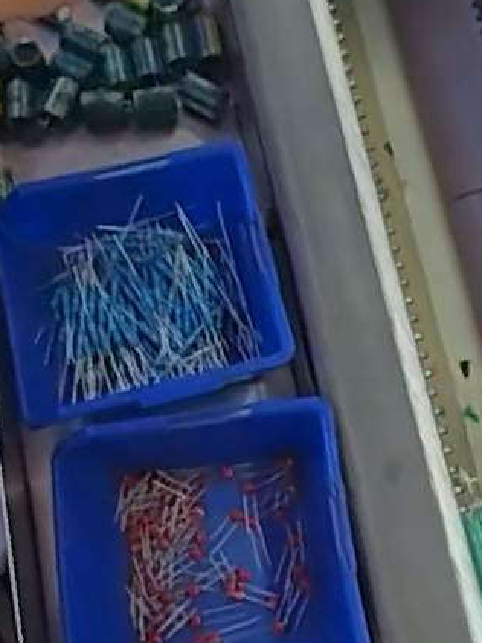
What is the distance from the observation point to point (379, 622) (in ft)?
1.198

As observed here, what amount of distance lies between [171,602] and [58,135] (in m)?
0.283

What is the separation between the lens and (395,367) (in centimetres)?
41.0

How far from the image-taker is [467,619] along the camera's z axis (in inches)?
14.50

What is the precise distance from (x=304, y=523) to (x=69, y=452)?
0.410 feet

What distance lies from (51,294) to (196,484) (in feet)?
0.408

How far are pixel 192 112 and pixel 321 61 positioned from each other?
89 mm

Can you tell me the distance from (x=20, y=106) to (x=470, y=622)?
1.214ft

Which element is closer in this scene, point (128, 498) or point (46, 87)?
point (128, 498)

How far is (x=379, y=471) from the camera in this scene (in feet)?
1.280

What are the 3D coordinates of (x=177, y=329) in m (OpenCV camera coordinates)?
(-0.033, 0.004, 0.458)

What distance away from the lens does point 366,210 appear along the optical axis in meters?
0.441

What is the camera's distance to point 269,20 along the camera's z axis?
19.70 inches

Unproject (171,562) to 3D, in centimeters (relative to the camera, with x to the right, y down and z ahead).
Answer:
(-3.5, 12.1, 43.2)

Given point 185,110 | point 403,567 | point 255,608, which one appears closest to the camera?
point 403,567

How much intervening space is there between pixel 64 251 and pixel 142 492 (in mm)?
134

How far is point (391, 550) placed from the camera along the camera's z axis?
1.239ft

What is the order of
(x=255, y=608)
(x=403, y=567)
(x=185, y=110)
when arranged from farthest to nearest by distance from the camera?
(x=185, y=110)
(x=255, y=608)
(x=403, y=567)

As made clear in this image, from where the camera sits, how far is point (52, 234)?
0.458 m

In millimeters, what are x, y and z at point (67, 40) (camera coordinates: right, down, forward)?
(-102, -165, 529)

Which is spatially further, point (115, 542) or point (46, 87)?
point (46, 87)

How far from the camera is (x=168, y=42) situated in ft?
1.722
